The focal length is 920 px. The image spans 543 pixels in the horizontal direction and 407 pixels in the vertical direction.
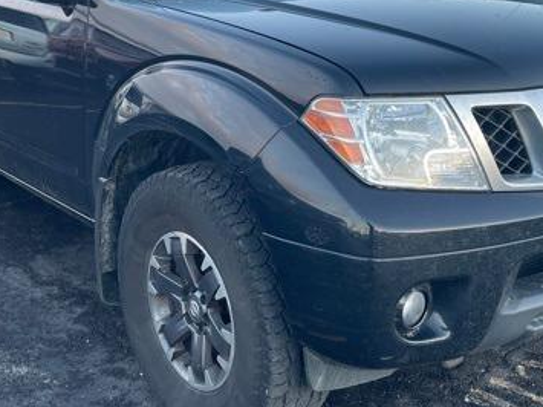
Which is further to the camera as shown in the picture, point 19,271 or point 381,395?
point 19,271

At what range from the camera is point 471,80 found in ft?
7.82

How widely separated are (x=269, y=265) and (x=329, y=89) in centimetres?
50

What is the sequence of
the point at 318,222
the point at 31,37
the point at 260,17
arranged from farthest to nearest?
the point at 31,37
the point at 260,17
the point at 318,222

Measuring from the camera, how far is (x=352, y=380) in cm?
256

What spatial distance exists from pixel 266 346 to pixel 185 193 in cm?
49

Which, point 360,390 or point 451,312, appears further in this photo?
point 360,390

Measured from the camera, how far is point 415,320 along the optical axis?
239 centimetres

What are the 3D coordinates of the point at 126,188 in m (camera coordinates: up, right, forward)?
(0.05, -0.49, 3.11)

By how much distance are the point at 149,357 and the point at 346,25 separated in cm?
126

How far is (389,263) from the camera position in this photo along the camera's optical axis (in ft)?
7.36

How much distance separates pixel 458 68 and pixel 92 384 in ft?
5.71

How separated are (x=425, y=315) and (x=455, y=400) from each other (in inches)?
35.7

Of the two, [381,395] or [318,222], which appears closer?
[318,222]

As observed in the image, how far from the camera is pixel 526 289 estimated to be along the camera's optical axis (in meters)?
2.49

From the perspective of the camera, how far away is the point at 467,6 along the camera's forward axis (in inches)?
118

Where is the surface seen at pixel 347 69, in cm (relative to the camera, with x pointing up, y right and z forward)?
(35, 20, 236)

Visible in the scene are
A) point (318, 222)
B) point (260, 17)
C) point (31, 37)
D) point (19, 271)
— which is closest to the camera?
point (318, 222)

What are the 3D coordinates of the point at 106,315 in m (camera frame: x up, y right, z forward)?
(-0.46, -0.68, 3.83)

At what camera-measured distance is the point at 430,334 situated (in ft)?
7.84

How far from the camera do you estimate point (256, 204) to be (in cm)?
243

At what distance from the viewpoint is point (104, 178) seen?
10.2 ft

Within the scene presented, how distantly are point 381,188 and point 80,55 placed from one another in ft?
4.62
